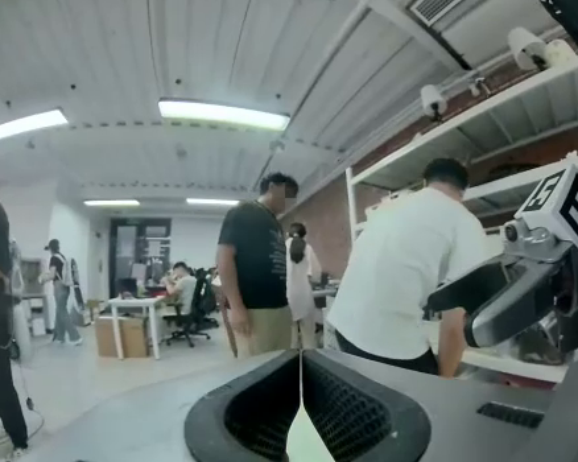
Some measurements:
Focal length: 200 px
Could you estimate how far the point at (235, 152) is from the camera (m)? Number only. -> 2.797
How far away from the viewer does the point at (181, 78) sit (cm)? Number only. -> 151.6
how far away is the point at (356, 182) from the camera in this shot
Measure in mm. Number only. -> 1687
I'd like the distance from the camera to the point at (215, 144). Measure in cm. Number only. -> 255.9
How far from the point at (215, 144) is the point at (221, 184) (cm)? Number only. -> 123.3
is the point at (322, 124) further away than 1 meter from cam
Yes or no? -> Yes
